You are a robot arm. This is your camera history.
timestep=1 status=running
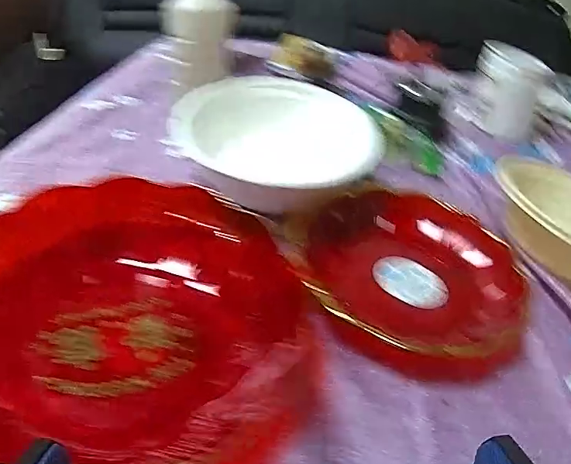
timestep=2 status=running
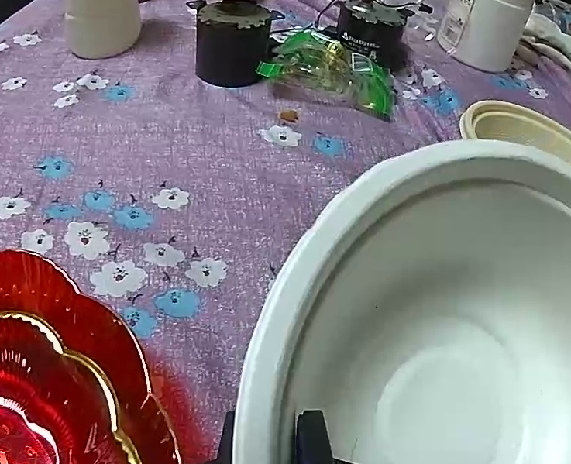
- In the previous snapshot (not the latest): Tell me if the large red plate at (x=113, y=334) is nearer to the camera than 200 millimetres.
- no
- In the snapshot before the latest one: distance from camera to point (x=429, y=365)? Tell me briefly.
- Around 265 millimetres.
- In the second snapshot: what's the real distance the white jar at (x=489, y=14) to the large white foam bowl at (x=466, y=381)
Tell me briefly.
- It comes to 406 millimetres.
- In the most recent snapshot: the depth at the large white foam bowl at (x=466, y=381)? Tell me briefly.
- The camera is 151 millimetres from the large white foam bowl at (x=466, y=381).
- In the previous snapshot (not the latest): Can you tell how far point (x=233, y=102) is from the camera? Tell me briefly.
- Its depth is about 400 millimetres.
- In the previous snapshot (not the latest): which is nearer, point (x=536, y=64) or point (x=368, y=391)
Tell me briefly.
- Point (x=368, y=391), I think.
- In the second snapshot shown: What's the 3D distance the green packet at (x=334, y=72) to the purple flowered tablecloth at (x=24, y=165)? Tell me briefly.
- Straight line: 242 millimetres.
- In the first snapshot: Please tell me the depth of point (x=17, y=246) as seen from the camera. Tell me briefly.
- Looks like 258 millimetres.
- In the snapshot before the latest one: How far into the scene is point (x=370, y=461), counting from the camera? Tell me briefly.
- The depth is 212 millimetres.
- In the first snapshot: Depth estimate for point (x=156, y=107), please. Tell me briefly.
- The camera is 500 millimetres from point (x=156, y=107).
